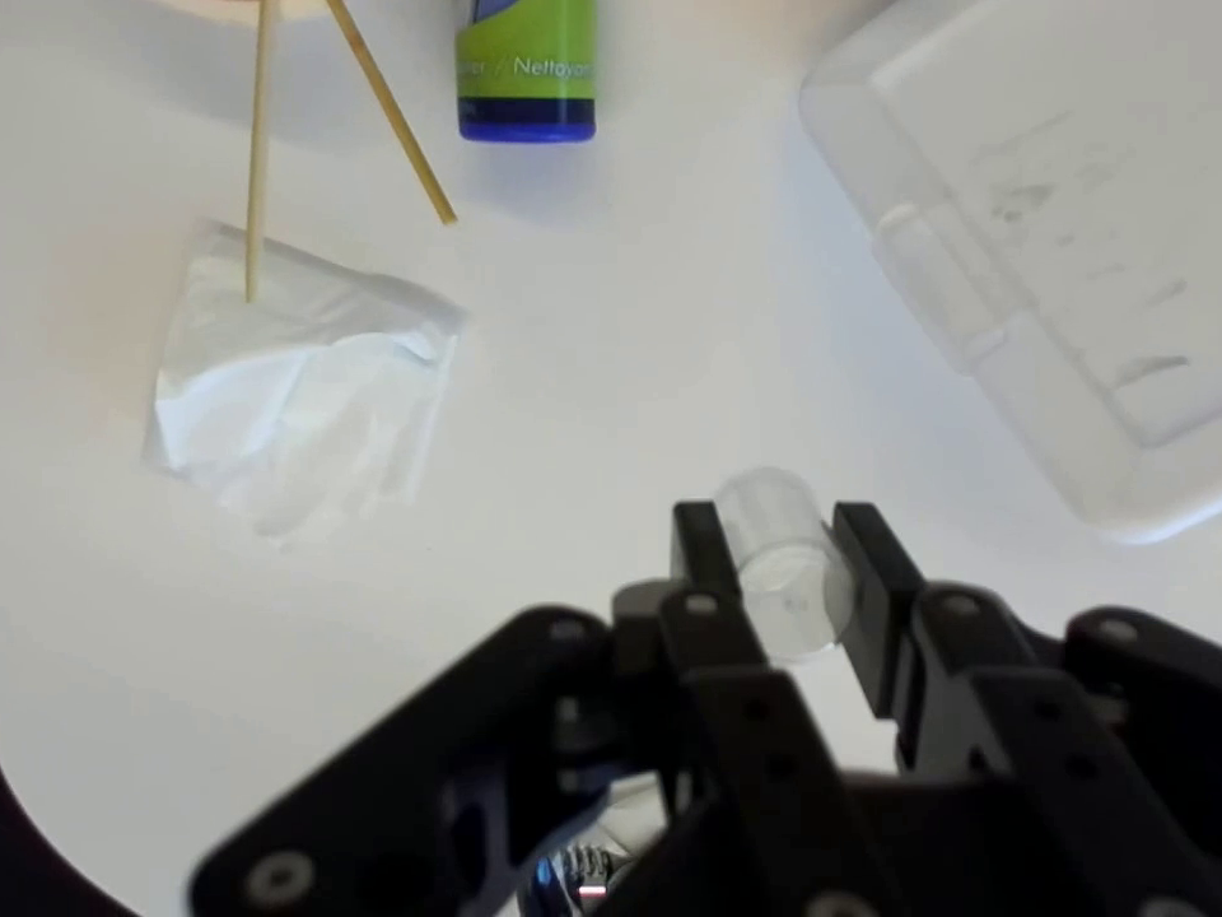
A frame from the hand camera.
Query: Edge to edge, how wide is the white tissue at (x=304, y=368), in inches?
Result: It measures about 4.5 inches.
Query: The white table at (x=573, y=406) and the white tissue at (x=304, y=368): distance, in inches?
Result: It comes to 4.5 inches.
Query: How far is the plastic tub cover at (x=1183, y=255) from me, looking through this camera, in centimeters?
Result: 30.1 centimeters.
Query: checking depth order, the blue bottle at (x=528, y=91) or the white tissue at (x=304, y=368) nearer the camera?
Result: The blue bottle is closest.
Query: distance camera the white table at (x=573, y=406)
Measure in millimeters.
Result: Somewhere near 405 millimeters.
